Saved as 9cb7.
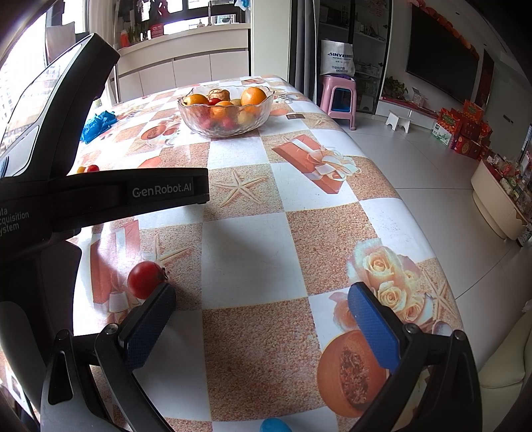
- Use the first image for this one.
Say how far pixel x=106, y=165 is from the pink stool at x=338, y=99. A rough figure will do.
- about 170 centimeters
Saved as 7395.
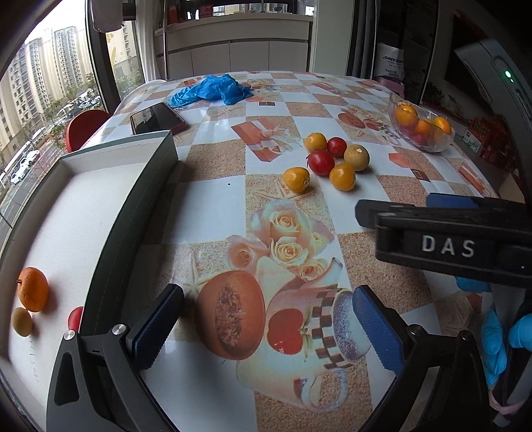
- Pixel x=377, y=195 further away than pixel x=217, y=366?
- yes
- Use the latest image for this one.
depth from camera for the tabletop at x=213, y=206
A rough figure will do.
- about 15 centimeters
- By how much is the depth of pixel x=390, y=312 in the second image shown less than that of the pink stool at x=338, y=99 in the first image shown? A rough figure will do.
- 127 centimeters
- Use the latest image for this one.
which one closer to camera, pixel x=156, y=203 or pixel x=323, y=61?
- pixel x=156, y=203
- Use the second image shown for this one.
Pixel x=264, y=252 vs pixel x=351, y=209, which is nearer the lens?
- pixel x=264, y=252
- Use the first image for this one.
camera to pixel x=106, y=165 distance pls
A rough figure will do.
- about 21 centimeters
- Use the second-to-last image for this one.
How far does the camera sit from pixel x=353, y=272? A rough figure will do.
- about 12 centimeters
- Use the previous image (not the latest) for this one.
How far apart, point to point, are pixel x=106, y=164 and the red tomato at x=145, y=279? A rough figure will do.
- about 22 centimeters
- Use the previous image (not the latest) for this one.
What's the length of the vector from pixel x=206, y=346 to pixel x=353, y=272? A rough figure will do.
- about 10 centimeters
